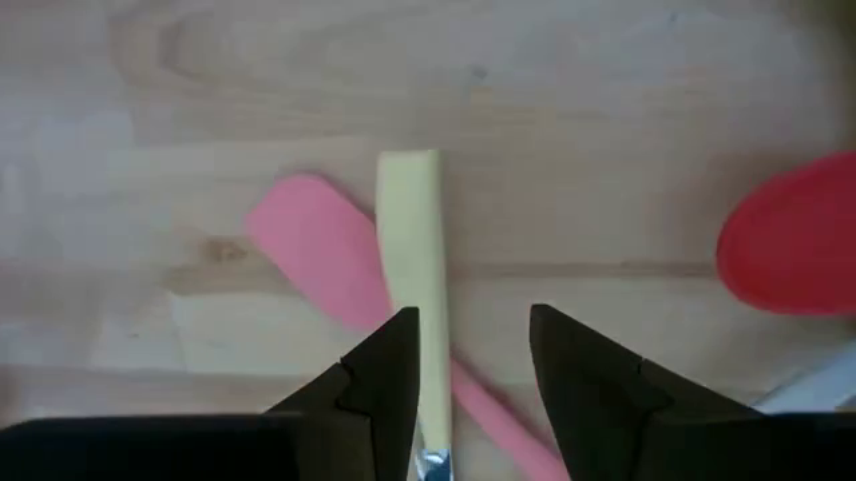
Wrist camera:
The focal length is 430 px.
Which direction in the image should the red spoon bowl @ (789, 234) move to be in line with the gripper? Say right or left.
left

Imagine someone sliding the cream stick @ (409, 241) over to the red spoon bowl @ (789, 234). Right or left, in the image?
right

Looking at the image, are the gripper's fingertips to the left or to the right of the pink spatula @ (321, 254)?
right

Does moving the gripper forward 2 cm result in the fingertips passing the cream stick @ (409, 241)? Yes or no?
no

